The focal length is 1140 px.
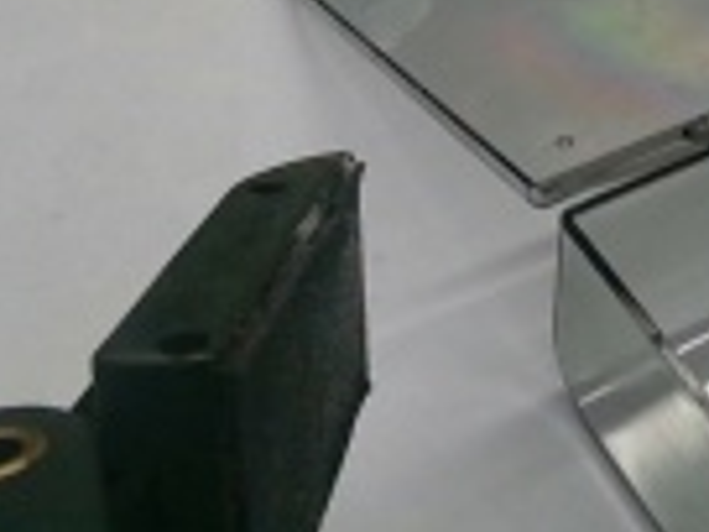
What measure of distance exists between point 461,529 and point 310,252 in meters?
0.118

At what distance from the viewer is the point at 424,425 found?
0.664ft

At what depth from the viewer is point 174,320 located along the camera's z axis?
0.239ft

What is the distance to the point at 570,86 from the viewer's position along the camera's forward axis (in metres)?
0.247

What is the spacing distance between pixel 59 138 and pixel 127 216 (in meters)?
0.027

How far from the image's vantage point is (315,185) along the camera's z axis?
90 mm

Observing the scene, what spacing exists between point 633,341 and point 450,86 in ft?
0.335

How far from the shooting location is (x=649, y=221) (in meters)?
0.181

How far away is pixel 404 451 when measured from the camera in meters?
0.200

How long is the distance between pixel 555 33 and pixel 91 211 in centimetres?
10.9

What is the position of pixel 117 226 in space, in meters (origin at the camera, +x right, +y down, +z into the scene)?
(-0.045, -0.008, 0.233)

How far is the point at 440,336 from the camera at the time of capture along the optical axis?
21.3 cm

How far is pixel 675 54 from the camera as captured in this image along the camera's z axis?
0.820 feet

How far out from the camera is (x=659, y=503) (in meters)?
0.187

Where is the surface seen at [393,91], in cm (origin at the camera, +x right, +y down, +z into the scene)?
(0.9, -3.9, 25.1)

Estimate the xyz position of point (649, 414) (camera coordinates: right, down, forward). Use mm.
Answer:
(45, 23, 169)
